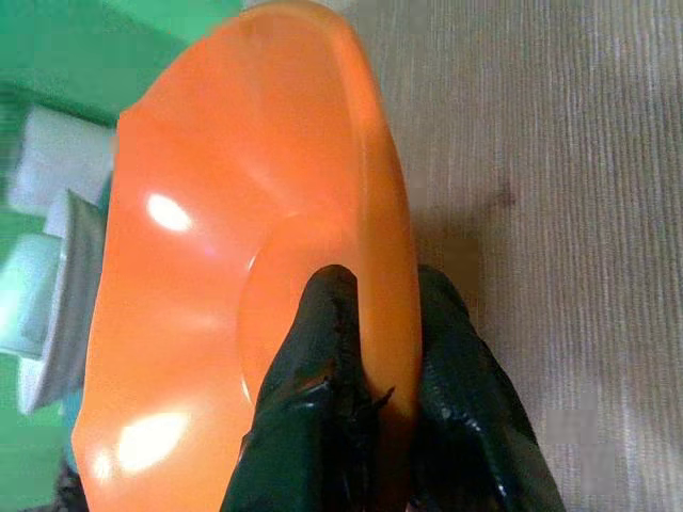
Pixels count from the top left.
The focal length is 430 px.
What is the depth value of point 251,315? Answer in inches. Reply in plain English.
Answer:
The range from the camera to point 251,315 is 7.2 inches.
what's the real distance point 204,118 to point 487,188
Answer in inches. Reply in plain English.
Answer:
Between point 204,118 and point 487,188, the distance is 4.2 inches.
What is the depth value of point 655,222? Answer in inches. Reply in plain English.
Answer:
The depth of point 655,222 is 3.8 inches.
